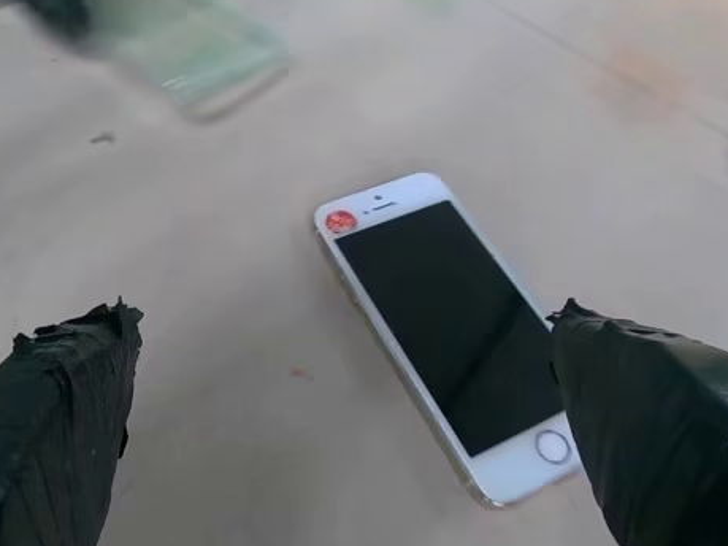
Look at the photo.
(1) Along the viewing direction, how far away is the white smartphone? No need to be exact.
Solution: 8 inches
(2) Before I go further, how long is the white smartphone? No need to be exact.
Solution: 5 inches
